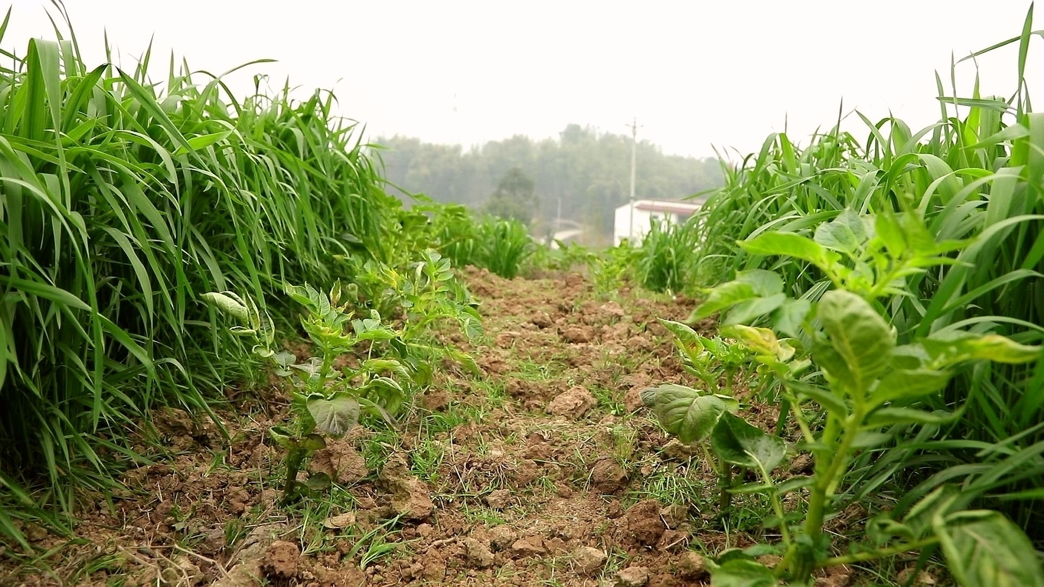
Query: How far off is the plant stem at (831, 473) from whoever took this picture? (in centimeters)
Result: 65.7 centimetres
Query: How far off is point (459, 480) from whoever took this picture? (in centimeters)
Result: 92.4 centimetres
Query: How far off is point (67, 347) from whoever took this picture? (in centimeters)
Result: 82.6 centimetres
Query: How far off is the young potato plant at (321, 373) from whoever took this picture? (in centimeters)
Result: 84.4 centimetres
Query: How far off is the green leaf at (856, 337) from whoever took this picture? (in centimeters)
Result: 59.5 centimetres
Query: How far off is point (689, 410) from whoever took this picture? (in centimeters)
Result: 77.1 centimetres
